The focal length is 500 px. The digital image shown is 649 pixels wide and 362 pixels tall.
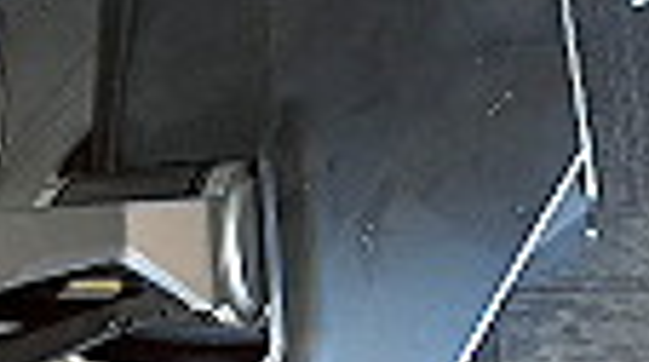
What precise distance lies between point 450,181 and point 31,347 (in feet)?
0.99

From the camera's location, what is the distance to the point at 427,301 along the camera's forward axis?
0.39 meters

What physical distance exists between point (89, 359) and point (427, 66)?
38.1cm

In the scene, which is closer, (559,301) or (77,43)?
(77,43)

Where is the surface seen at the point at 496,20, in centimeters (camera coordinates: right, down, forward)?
(13.0, -12.4, 40.4)

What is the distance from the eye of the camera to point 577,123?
0.39m

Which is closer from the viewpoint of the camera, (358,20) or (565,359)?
(358,20)

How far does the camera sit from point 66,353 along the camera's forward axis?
0.743ft

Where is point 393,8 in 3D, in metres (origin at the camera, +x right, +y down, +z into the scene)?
(0.056, -0.143, 0.423)

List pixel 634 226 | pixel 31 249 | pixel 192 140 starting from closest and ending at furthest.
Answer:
1. pixel 31 249
2. pixel 192 140
3. pixel 634 226

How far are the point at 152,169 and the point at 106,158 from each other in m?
0.13

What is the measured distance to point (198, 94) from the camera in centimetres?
48.4

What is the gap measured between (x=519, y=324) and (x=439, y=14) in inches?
16.81

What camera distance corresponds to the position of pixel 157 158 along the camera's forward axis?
478mm

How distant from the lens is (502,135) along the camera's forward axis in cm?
39.5

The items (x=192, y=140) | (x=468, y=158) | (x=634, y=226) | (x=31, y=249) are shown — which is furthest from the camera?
(x=634, y=226)

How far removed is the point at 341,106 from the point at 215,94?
0.443ft

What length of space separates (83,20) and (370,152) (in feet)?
1.10

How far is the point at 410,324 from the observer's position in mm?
392

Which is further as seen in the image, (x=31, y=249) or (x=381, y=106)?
(x=381, y=106)

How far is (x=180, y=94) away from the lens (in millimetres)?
488

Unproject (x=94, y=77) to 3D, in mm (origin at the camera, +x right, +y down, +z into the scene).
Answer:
(-234, -106, 481)

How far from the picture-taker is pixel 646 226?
0.64 m
